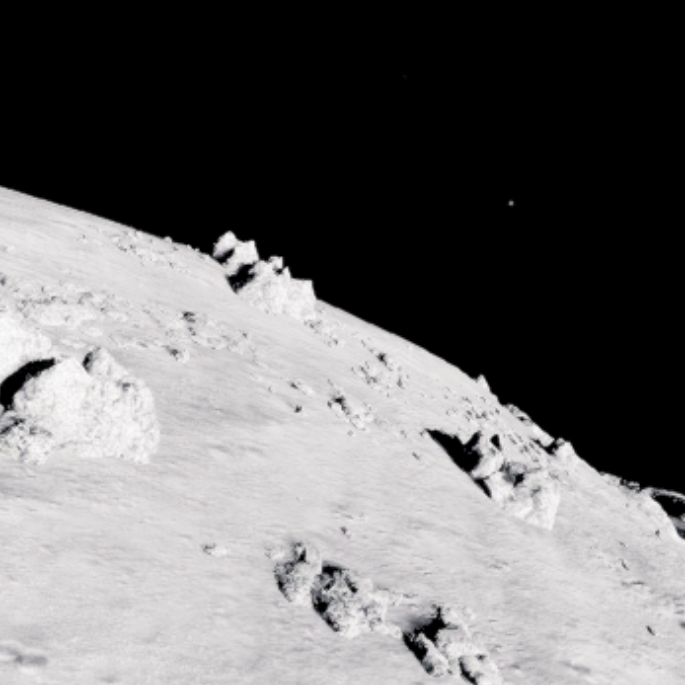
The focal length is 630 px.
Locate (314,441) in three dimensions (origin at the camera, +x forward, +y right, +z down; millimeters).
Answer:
(29076, -961, 4317)

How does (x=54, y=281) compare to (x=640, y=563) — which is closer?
(x=54, y=281)

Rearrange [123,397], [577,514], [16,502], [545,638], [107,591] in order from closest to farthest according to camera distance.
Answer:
[107,591], [16,502], [123,397], [545,638], [577,514]

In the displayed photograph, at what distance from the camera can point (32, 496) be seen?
54.5 ft

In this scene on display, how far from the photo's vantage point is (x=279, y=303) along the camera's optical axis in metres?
45.9

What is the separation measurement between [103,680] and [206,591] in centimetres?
387

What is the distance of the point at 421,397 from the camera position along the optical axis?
47.5 m

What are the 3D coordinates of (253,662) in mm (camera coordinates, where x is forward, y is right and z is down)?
(14501, -1710, 6725)

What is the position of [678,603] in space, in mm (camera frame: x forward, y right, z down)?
(33309, 18397, 14182)

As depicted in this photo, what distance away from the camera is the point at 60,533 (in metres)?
15.8

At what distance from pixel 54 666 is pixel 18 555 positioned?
304 cm

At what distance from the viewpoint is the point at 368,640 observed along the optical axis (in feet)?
56.0

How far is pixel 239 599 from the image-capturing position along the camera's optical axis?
16.4 m

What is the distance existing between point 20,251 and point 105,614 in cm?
2483

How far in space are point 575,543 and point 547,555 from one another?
18.2 ft

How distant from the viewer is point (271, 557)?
736 inches

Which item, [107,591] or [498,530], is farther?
[498,530]

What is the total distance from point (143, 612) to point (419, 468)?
790 inches

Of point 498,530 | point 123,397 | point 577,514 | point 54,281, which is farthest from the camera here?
point 577,514

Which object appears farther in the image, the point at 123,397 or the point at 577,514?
the point at 577,514

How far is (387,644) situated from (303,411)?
14.8 meters

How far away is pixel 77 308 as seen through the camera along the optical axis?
94.8 feet

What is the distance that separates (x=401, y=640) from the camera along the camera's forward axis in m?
17.8
